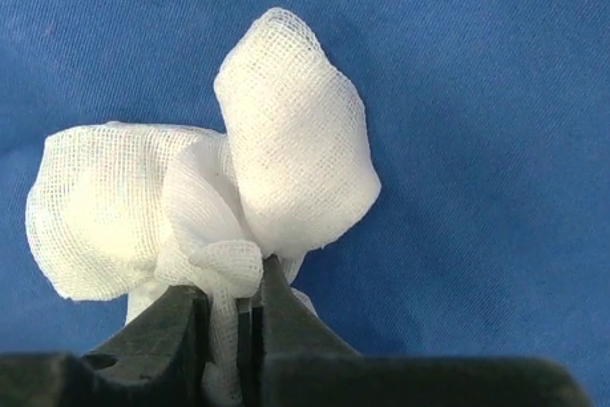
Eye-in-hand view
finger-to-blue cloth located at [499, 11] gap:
9.1 centimeters
